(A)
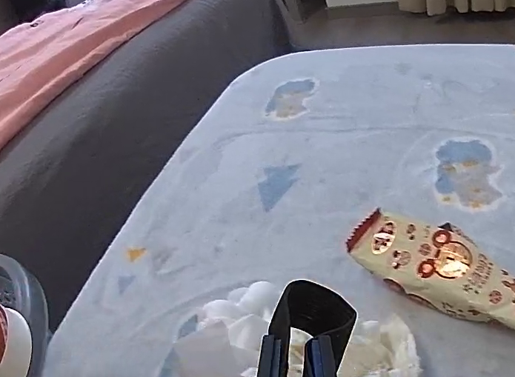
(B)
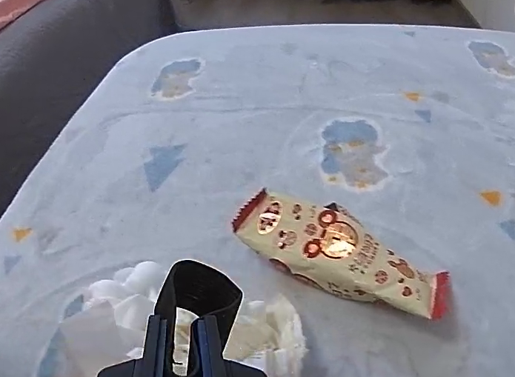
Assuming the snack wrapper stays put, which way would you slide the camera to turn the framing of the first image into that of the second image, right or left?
right
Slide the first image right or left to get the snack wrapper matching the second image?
left
